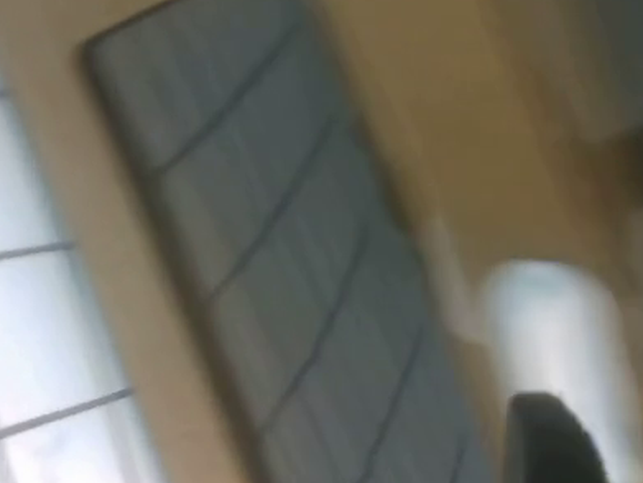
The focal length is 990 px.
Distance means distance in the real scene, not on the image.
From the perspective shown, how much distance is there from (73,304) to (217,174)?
6.5 cm

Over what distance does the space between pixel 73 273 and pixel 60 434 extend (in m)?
0.050

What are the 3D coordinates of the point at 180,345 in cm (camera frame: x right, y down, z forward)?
(-4.2, 3.1, 29.1)

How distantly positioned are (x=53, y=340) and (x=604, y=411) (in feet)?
0.537

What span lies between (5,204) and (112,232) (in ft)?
0.106

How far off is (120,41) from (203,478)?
0.426 ft

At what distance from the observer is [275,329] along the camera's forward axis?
27.7 cm

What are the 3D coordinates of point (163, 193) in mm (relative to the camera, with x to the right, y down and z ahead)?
(-45, -14, 285)

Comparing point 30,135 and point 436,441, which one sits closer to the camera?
point 436,441

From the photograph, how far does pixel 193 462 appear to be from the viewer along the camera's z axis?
29.6 cm

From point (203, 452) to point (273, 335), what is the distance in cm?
4.6

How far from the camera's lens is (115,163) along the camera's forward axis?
28.7 cm

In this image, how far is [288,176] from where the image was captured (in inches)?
10.48

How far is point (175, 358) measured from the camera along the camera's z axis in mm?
292

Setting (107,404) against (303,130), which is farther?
(107,404)

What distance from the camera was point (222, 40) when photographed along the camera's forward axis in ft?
0.876

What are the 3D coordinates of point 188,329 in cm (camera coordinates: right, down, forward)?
(-3.9, 2.6, 28.9)

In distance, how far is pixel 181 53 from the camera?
274 mm

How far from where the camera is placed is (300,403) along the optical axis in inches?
10.83

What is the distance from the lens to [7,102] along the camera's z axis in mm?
304

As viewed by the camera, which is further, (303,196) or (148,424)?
(148,424)
